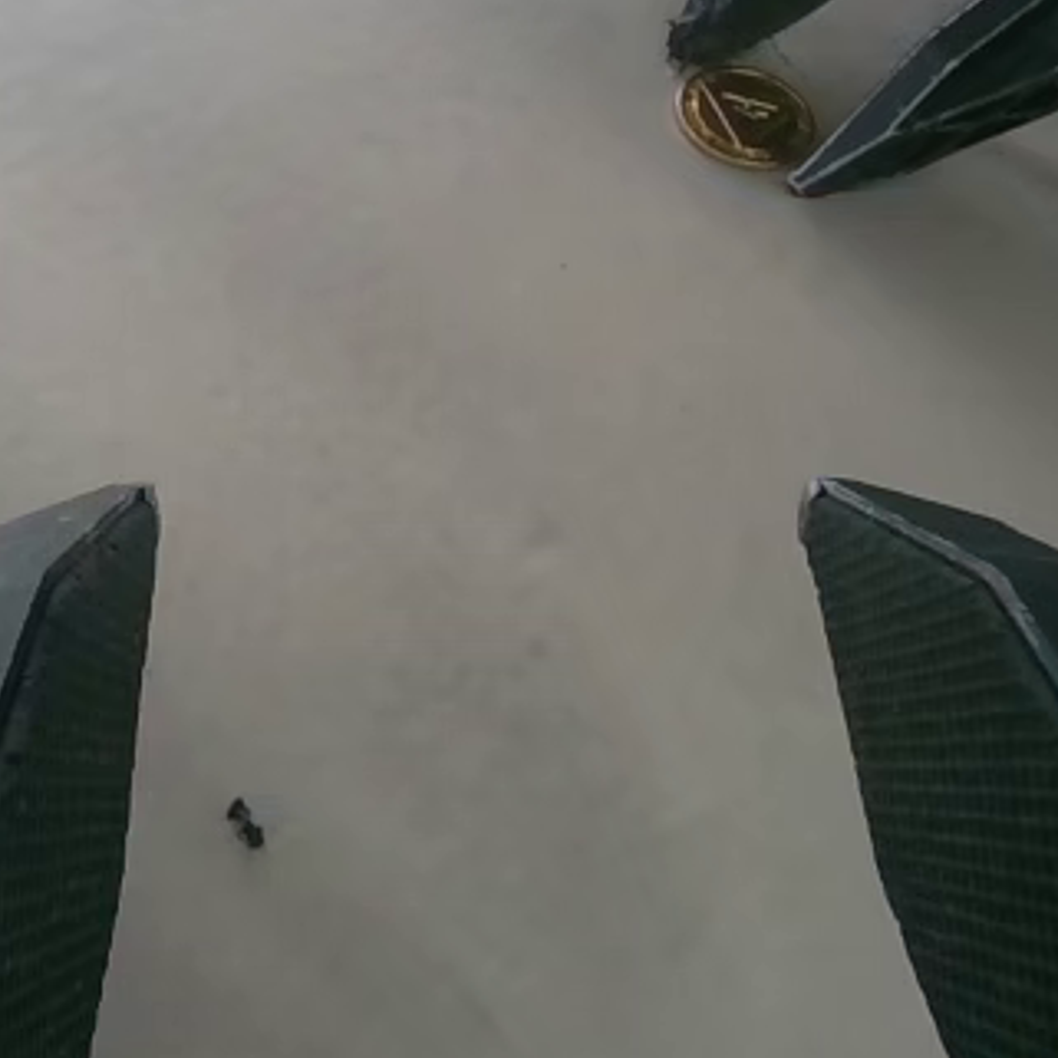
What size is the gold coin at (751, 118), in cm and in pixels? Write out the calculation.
Real size ≈ 2.2 cm
Edges: (680, 118), (812, 118)
Size in pixels = 812 - 680 = 132 px
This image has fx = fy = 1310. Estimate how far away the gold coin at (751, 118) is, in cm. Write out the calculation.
Distance = focal length · real size / size in pixels = 1310 · 2.2 / 132 = 21.8 cm
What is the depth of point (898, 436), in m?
0.18
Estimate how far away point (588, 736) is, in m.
0.15
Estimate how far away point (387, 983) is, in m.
0.13
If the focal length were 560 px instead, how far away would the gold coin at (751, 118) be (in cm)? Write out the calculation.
Distance = focal length · real size / size in pixels = 560 · 2.2 / 132 = 9.3 cm
